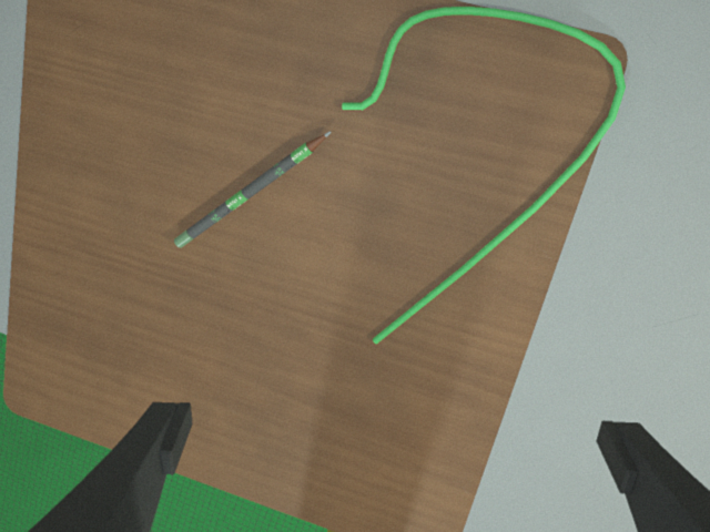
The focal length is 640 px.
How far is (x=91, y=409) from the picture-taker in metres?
0.53

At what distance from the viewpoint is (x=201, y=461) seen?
1.703 feet

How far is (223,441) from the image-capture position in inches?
20.03

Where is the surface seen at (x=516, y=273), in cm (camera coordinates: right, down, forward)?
(10.6, 0.5, 41.9)

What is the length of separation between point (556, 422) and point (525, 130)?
0.20 metres

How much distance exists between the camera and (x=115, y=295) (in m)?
0.50

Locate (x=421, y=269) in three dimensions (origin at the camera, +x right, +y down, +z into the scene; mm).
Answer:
(45, 3, 433)

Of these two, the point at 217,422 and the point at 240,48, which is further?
the point at 217,422

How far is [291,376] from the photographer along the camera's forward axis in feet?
1.57

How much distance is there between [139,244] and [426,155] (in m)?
0.23

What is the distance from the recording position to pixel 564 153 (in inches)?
15.45

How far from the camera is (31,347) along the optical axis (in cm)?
52.9

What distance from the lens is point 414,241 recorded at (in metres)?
0.43

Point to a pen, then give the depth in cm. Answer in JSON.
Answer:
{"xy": [250, 191], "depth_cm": 43.8}

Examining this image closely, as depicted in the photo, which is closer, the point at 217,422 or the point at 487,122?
the point at 487,122

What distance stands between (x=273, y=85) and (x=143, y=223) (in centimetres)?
14.5

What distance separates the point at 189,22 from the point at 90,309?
0.772 feet

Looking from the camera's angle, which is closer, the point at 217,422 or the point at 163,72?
the point at 163,72
